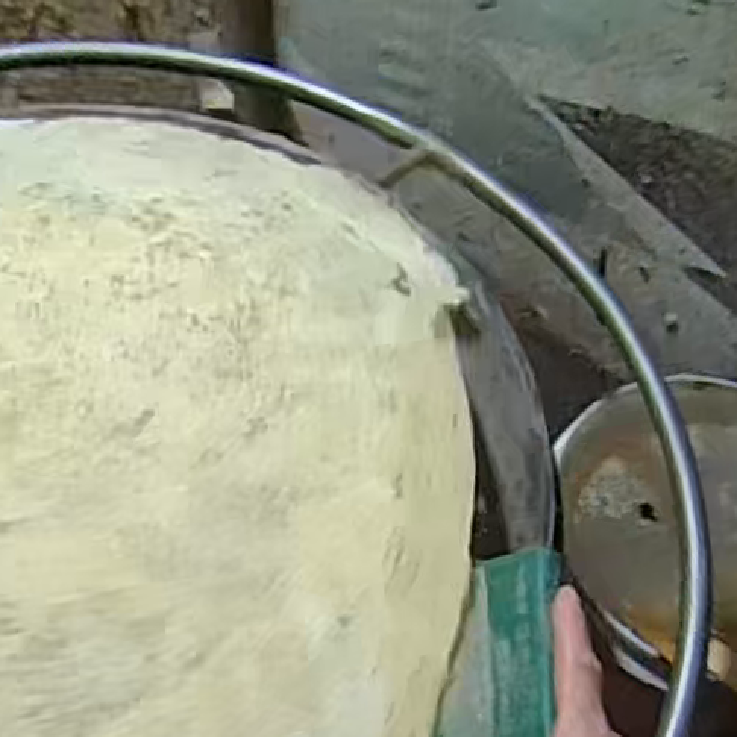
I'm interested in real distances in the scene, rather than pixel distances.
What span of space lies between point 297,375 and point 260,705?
0.730 feet

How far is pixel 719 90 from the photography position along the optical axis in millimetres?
865

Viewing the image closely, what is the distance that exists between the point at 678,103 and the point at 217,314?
1.515ft

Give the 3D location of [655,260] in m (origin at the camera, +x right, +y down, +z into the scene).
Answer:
(0.285, -0.108, 1.007)

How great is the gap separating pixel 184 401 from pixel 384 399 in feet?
0.414

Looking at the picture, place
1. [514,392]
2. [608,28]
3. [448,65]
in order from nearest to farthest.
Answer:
[514,392] < [608,28] < [448,65]

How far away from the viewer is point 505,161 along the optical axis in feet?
3.335

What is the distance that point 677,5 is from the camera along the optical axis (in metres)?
0.838

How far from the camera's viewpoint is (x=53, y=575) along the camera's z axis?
0.581m

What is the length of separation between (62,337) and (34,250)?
86 millimetres

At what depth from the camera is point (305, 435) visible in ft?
2.108

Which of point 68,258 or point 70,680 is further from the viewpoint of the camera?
point 68,258

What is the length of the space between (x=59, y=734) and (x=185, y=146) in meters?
0.447

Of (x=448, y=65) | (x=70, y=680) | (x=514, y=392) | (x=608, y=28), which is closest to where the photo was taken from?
(x=70, y=680)

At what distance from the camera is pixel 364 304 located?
70.4 cm

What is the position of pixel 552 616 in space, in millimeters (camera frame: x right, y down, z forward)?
(85, 115, 464)

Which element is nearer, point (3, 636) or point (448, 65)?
point (3, 636)

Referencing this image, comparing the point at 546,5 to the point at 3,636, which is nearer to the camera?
the point at 3,636

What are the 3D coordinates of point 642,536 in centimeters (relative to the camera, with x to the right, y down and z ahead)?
(23.7, 14.5, 86.7)

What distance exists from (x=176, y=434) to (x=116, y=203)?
0.682 feet

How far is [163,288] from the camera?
711 millimetres

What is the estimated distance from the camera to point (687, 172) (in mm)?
930

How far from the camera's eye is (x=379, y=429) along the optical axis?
2.096 feet
